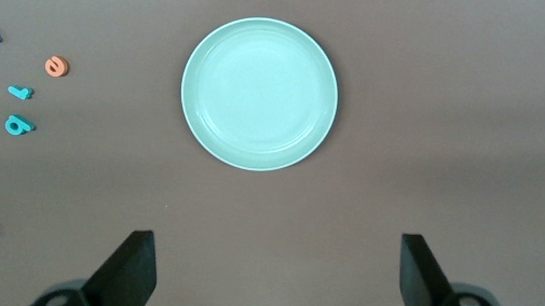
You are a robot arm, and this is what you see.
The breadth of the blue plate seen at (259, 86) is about 8in.
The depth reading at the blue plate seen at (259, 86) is 22in.
